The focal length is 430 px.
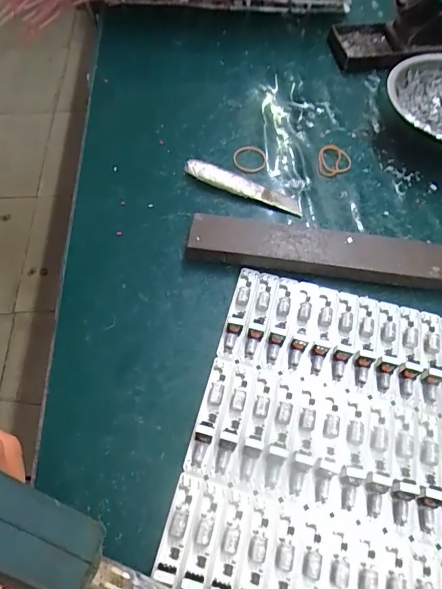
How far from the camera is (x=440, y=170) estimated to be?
38.0cm

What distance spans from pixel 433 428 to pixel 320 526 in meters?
0.09

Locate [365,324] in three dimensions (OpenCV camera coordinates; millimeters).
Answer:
(101, 21, 297)

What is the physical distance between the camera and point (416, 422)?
0.886 ft

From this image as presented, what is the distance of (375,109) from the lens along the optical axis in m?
0.42

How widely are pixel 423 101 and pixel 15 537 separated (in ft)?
1.53

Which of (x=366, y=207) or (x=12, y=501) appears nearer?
(x=12, y=501)

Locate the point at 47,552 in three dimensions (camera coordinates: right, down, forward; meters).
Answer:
(-0.060, 0.089, 0.147)

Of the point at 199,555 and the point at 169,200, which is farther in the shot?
the point at 169,200

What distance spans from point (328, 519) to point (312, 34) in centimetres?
47.3

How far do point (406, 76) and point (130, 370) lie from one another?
0.36 metres

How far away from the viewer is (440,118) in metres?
0.40

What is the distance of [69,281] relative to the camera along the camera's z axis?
0.32 m

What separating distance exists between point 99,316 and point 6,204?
1.22 meters

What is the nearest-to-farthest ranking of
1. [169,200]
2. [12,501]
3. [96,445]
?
[12,501] < [96,445] < [169,200]

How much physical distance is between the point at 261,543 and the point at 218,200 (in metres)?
0.24

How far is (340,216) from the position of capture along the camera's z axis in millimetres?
350

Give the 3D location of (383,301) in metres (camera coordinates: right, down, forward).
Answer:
(0.119, 0.005, 0.313)

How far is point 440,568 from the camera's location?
23.2cm

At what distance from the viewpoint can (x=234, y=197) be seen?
0.35 meters

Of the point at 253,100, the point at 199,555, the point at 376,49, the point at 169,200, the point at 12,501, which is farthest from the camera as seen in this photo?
the point at 376,49

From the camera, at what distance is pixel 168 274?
320 millimetres

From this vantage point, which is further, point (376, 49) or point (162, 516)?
point (376, 49)
